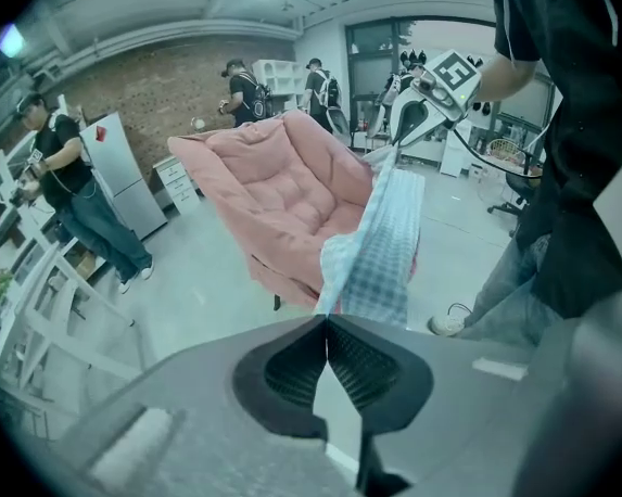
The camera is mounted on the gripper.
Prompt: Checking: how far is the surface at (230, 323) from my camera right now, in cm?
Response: roughly 85.0 cm

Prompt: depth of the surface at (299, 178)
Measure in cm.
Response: roughly 67.6 cm

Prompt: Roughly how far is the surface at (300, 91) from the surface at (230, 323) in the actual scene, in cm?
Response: roughly 391.4 cm

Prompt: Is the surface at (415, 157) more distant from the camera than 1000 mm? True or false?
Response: true

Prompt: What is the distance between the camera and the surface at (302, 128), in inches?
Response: roughly 25.5 in

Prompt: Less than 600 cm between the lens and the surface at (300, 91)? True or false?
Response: true

